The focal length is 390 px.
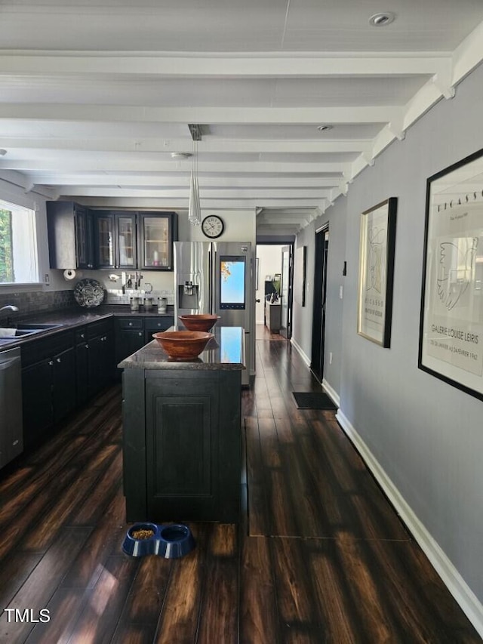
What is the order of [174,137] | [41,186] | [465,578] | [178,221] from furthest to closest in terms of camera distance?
[178,221], [41,186], [174,137], [465,578]

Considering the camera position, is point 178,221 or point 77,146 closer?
point 77,146

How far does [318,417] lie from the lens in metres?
4.01

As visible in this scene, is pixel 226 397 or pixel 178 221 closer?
pixel 226 397

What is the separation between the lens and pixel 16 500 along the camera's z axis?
7.97ft

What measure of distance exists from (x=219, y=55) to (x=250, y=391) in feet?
12.1

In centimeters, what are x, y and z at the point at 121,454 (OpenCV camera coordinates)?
(-94, 103, 307)

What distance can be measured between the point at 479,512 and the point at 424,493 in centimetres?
50

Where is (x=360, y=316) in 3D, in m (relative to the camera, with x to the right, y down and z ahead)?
(0.98, -0.04, 3.23)

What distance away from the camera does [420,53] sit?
6.03ft

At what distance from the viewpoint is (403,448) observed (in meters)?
2.38

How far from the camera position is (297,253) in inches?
306

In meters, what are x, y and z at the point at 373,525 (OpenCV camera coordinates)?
(0.77, 1.18, 2.27)

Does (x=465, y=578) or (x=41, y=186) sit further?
(x=41, y=186)

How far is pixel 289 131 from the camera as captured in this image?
9.32 ft

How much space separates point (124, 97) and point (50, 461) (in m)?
2.57

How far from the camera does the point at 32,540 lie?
6.84ft

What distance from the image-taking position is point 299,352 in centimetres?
725

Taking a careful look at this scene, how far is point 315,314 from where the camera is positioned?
234 inches

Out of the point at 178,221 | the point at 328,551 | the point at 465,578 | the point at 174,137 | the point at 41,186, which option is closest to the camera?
the point at 465,578

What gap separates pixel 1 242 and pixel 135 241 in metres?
1.68

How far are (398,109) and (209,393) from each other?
207 cm

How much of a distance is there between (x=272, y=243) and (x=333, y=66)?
22.2ft
